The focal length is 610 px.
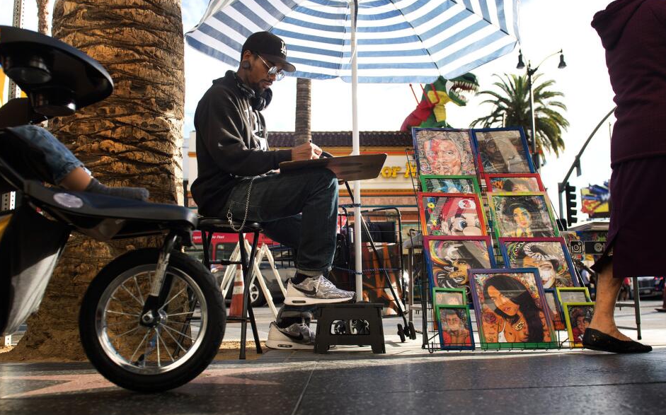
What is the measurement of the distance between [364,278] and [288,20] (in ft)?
9.86

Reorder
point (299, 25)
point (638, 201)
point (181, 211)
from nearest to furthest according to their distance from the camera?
point (181, 211) < point (638, 201) < point (299, 25)

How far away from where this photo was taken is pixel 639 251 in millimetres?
3444

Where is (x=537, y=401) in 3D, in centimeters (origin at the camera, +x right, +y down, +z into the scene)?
(65, 61, 196)

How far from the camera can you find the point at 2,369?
10.4ft

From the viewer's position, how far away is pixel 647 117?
138 inches

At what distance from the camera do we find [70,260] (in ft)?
13.5

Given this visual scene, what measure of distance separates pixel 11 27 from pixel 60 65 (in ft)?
1.17

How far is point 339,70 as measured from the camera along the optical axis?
23.3 ft

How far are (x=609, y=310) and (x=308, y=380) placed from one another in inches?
77.7

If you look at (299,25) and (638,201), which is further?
(299,25)

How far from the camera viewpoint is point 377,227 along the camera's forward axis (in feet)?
21.2

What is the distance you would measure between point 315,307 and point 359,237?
0.84m

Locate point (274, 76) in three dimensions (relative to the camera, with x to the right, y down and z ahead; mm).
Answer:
(-420, -952, 4393)

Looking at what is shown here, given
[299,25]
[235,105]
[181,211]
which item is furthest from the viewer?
[299,25]

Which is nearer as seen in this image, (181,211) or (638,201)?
(181,211)

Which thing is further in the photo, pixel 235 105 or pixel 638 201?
pixel 235 105

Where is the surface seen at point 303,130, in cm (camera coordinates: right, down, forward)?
(-108, -288, 2271)

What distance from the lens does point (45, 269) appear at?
222 cm

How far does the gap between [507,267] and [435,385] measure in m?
2.44

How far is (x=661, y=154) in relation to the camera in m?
3.43

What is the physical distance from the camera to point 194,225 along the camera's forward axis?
2378 mm

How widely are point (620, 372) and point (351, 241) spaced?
3349 millimetres
